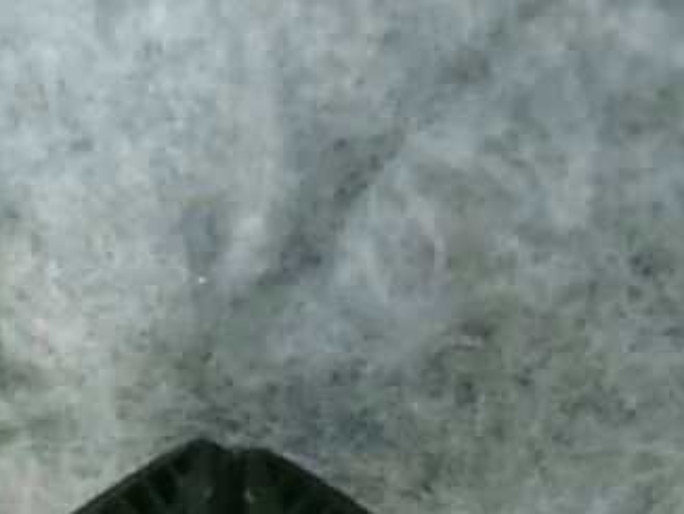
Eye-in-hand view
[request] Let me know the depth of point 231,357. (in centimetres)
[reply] 11.3cm
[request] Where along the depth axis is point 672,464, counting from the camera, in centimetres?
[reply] 11.9cm
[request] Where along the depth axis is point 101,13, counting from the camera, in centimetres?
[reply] 10.5cm
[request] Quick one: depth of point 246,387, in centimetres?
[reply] 11.4cm
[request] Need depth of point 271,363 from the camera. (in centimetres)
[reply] 11.4cm
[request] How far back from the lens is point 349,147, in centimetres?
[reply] 10.8cm
